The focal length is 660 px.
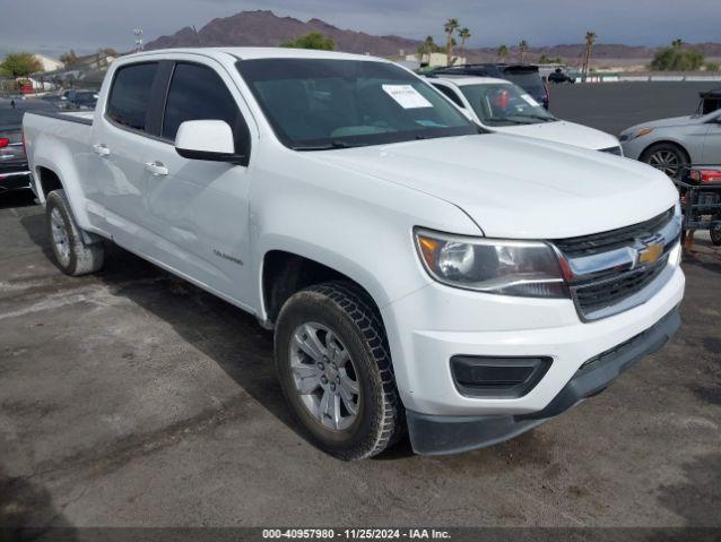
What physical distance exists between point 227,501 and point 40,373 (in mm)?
1859

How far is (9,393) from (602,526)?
10.5ft

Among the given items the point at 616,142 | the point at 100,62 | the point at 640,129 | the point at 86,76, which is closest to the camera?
the point at 616,142

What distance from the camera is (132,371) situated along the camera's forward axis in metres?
4.02

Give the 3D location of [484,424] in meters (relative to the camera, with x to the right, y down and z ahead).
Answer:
(0.48, 0.60, 2.56)

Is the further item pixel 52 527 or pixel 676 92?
pixel 676 92

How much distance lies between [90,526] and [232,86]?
2.23m

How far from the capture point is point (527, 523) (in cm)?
267

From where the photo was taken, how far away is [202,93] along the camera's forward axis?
377 centimetres

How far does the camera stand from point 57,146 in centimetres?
545

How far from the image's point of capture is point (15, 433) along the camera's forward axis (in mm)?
3339

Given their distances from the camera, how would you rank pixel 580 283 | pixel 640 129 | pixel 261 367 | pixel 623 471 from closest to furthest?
pixel 580 283 → pixel 623 471 → pixel 261 367 → pixel 640 129

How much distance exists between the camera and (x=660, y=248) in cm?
287

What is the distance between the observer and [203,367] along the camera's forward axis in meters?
4.07

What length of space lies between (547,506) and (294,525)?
1.06 m

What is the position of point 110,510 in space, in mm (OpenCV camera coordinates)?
(-1053, 1008, 2766)

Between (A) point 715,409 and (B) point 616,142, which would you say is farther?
(B) point 616,142

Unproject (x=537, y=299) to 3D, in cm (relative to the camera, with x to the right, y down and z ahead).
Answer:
(65, 10, 242)

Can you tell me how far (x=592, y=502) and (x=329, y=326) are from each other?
134 centimetres

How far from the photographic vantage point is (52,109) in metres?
10.5

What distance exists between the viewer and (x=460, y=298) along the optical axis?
2377 mm

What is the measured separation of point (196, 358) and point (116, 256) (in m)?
2.83
